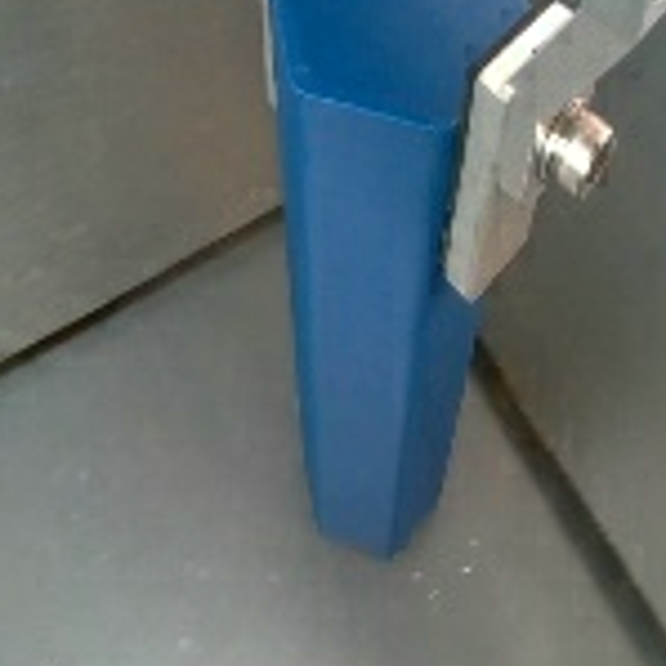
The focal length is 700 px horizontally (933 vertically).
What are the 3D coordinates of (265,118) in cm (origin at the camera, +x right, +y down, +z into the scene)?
(-2.7, -6.5, 28.2)

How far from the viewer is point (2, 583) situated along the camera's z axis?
0.766ft

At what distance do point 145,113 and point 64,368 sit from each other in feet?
0.258

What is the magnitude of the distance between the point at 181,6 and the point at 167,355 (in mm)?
100

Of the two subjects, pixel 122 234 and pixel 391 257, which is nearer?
pixel 391 257

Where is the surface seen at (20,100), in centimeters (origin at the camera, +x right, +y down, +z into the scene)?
(-11.1, -6.2, 24.7)

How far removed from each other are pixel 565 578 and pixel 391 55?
16.6 centimetres

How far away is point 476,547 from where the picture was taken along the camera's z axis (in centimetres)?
24.0

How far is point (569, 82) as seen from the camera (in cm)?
10.6

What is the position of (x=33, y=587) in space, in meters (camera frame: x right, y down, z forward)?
(-0.098, 0.063, 0.233)

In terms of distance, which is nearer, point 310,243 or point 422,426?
point 310,243

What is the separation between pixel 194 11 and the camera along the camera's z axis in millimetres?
264

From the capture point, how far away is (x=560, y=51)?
103 millimetres

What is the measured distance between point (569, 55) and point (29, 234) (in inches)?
8.29

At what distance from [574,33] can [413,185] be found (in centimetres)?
3.3

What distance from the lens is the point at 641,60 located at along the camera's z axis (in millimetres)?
233

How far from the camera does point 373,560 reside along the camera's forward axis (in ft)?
0.780

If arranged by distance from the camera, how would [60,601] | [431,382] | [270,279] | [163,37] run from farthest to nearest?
[270,279] → [163,37] → [60,601] → [431,382]

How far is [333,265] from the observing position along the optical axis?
143mm

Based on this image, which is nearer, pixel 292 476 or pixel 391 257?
pixel 391 257

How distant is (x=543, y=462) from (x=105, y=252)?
0.173 m

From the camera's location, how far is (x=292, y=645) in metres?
0.226

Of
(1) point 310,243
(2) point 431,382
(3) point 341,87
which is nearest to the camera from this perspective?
(3) point 341,87
